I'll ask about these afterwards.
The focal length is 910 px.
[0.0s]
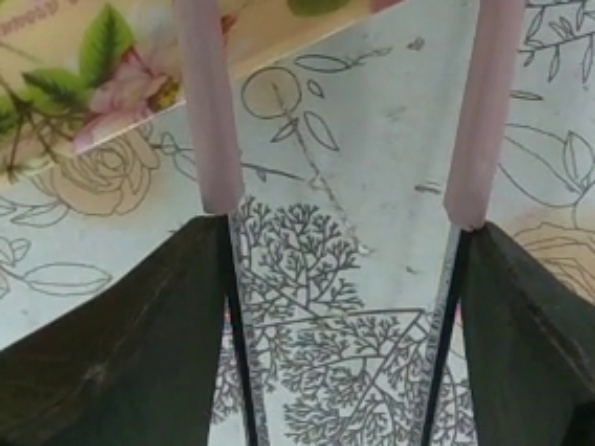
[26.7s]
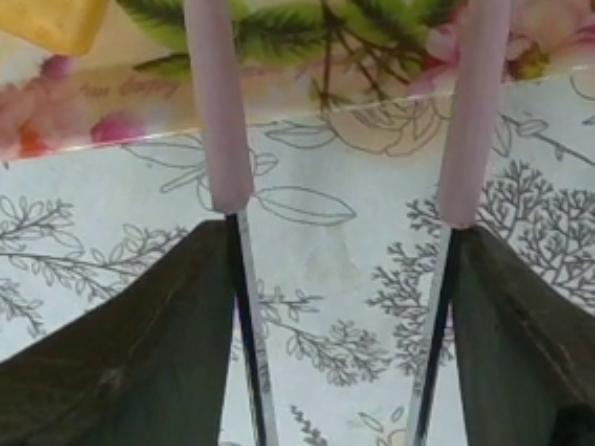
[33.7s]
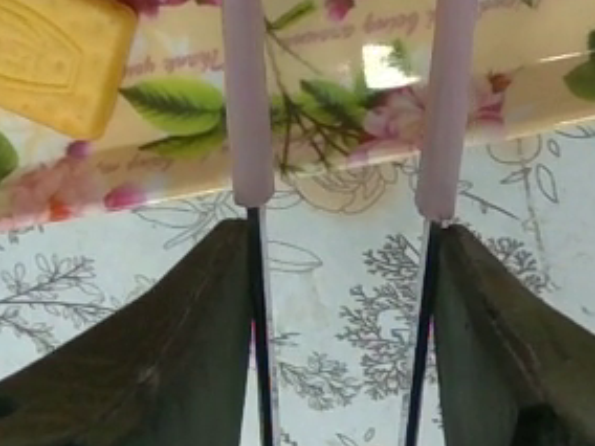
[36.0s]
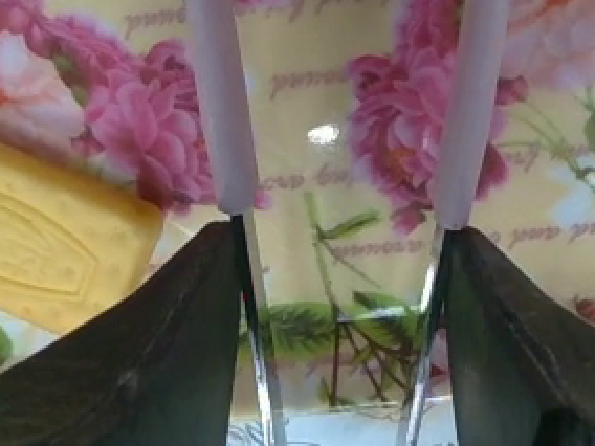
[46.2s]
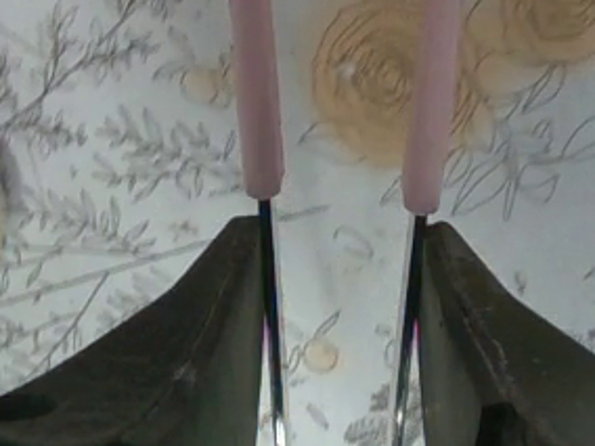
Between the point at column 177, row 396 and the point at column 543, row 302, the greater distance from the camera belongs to the point at column 543, row 302.
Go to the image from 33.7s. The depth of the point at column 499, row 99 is 19.9 centimeters.
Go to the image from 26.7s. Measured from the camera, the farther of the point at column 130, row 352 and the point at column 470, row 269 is the point at column 470, row 269.
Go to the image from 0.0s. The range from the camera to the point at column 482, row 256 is 12.5 centimeters.
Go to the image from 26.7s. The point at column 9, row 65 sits 18.1 centimeters from the camera.
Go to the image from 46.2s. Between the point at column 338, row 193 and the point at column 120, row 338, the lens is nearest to the point at column 120, row 338.
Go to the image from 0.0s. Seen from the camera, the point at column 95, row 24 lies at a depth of 18.6 centimeters.
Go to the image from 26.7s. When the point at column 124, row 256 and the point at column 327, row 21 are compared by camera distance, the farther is the point at column 124, row 256.
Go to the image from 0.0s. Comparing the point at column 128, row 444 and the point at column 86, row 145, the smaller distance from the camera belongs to the point at column 128, row 444.
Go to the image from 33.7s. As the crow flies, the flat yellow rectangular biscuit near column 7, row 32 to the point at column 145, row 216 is 5.9 centimeters.
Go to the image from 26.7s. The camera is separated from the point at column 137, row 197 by 19.7 centimeters.
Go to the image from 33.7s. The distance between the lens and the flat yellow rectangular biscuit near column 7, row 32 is 20.7 centimeters.
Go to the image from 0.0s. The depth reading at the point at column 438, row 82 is 18.5 centimeters.
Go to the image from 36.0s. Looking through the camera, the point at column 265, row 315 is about 18.9 centimeters away.
